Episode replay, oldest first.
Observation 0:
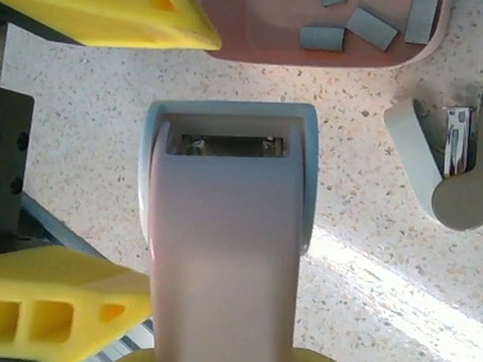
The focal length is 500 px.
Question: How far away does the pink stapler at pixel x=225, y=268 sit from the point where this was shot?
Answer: 7.1 centimetres

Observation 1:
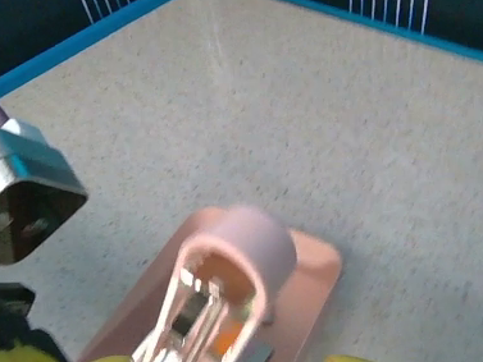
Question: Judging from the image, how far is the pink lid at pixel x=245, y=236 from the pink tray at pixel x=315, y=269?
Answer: 28.8 centimetres

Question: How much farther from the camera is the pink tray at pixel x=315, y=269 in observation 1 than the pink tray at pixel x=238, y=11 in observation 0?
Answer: 8.3 centimetres

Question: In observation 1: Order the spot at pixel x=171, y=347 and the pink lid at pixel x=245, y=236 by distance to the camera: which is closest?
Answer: the pink lid at pixel x=245, y=236

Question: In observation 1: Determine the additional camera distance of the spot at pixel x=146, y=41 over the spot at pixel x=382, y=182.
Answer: 26.5 centimetres

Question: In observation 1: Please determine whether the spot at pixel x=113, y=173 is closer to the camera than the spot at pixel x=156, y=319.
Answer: nope

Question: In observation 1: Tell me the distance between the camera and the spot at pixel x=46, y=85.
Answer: 67.8 centimetres

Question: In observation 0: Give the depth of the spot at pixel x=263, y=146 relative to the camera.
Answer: 8.7 centimetres

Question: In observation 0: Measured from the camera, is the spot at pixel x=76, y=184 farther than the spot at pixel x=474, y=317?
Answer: yep

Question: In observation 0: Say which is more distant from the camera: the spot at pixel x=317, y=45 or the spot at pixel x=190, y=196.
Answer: the spot at pixel x=317, y=45

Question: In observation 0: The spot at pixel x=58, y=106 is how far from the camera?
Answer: 41.4 centimetres

